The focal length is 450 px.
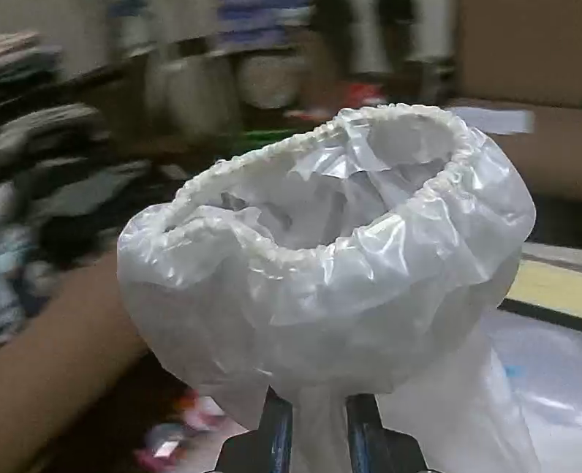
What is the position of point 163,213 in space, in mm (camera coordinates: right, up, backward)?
(-37, 7, -128)

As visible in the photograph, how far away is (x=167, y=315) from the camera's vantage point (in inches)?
4.55

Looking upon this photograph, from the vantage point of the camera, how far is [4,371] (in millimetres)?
595

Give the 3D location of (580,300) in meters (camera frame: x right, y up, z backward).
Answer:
(0.384, -0.078, -0.505)

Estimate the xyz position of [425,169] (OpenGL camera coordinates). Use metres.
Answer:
(0.040, 0.021, -0.132)

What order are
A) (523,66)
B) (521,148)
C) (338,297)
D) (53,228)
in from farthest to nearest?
(523,66) > (521,148) > (53,228) > (338,297)

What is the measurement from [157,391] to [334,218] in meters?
0.803

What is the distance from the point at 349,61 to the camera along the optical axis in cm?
193.1

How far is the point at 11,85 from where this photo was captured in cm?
80.6

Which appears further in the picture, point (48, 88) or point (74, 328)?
point (48, 88)

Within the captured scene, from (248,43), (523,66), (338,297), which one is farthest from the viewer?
(248,43)

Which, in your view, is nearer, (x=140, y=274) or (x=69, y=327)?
(x=140, y=274)

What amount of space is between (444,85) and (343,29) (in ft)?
1.694

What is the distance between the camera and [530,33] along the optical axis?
133.3 centimetres

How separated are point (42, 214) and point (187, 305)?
2.758 ft

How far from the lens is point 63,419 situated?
2.049 ft

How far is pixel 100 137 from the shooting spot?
953mm

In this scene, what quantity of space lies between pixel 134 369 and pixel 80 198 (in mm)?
349

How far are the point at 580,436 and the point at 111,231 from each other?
86.6 centimetres

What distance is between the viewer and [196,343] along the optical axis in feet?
0.381

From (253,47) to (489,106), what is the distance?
3.214ft

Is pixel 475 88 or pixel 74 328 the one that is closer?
pixel 74 328

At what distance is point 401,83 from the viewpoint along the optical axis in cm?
122.4
